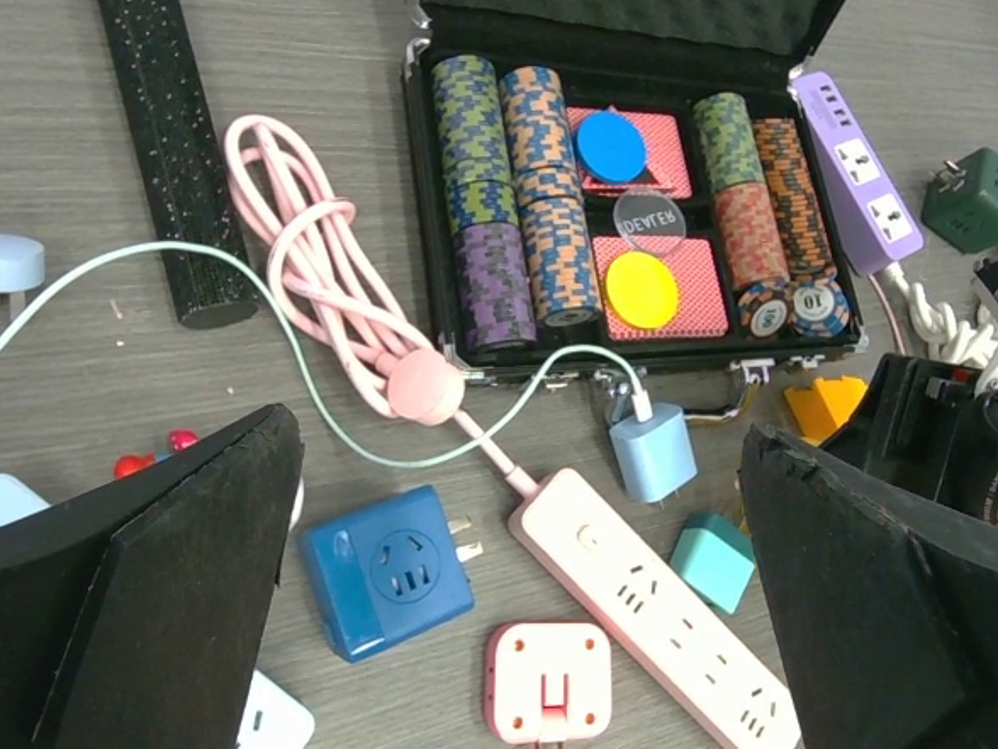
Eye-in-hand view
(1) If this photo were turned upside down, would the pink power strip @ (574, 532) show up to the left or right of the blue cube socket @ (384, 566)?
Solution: left
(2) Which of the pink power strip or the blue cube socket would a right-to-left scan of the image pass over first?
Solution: the pink power strip
